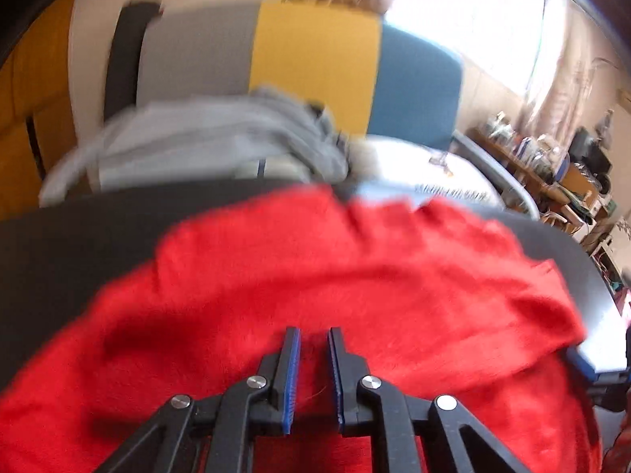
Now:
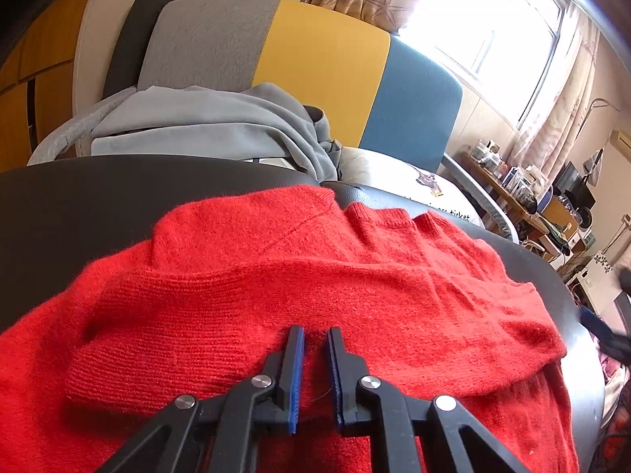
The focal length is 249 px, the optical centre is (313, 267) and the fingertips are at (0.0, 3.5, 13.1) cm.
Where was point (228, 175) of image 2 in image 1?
[227, 190]
